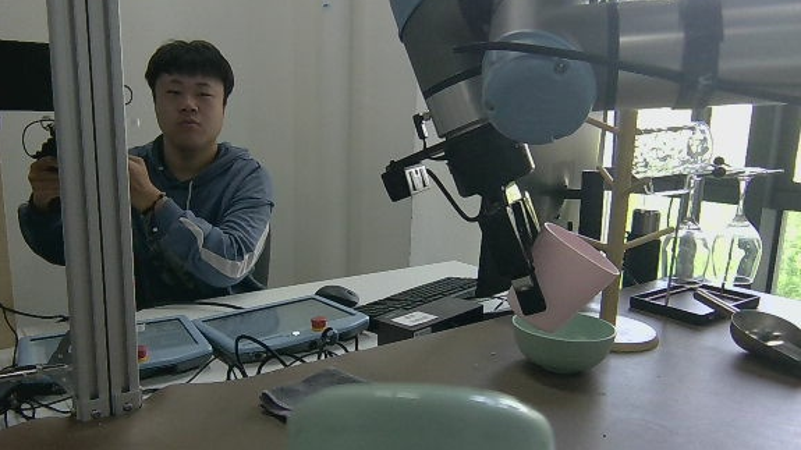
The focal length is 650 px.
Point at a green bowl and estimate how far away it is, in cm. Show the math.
Position in the image: (573, 348)
Edge pixels: (517, 344), (612, 342)
Apparent size = √((612 − 517)² + (344 − 342)²) = 95 px
Real size ≈ 11.6 cm
Depth = focal length × real size ÷ apparent size = 650 × 11.6 ÷ 95 = 79.4 cm
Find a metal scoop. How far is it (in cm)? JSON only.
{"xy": [765, 335], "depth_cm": 94.6}
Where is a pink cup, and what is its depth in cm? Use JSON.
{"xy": [573, 272], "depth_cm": 59.2}
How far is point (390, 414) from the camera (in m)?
0.098
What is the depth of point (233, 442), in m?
0.656
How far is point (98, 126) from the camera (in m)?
0.642
